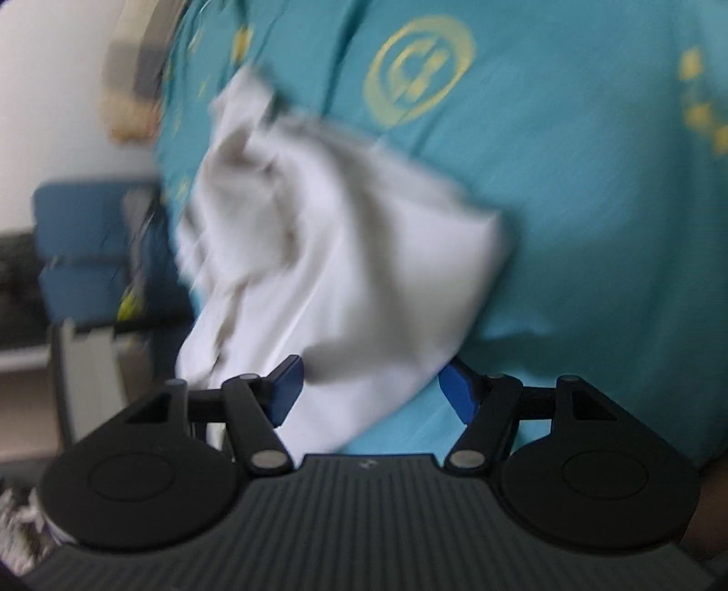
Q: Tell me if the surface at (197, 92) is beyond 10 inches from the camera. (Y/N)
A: Y
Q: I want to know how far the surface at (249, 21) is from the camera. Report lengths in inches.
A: 13.2 inches
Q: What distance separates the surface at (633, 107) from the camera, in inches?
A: 3.9 inches
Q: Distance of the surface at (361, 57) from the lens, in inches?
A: 7.8 inches
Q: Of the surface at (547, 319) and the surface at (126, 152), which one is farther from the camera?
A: the surface at (126, 152)
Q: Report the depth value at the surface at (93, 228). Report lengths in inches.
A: 40.9 inches
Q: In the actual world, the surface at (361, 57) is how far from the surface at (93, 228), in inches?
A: 55.9 inches
